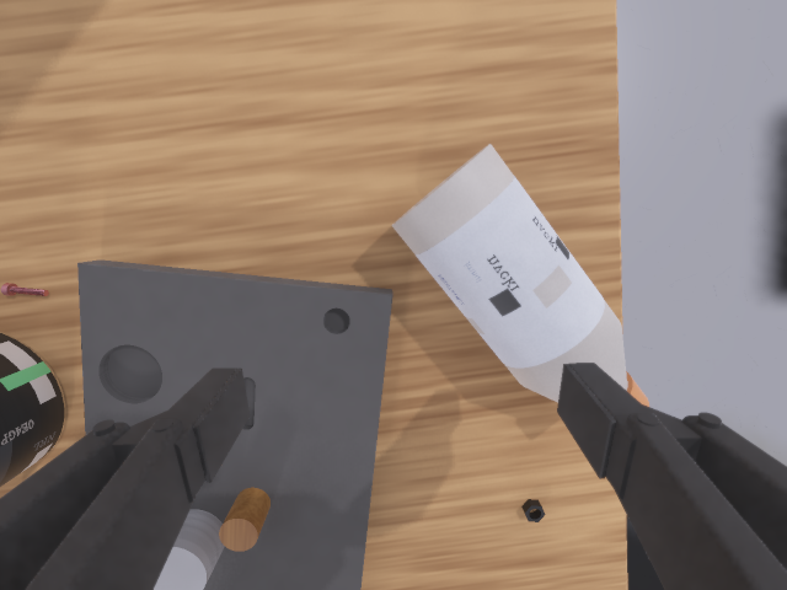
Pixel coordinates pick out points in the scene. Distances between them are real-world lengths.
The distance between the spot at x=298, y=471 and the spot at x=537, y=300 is 136 millimetres.
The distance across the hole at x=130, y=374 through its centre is 28 millimetres.
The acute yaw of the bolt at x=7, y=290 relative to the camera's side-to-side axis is 6 degrees.
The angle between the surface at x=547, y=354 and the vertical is 66 degrees.
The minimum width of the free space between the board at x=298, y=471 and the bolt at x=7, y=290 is 23 millimetres.
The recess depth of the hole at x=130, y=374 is 6 millimetres.
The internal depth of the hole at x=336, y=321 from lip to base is 6 millimetres.
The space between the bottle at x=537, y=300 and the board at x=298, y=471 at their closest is 20 millimetres.
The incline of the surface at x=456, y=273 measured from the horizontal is 45 degrees.
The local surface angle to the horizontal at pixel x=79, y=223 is 0 degrees.
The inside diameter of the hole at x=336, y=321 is 12 millimetres.
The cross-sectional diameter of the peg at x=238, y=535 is 17 millimetres.
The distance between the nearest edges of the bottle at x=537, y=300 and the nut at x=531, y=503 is 56 millimetres.
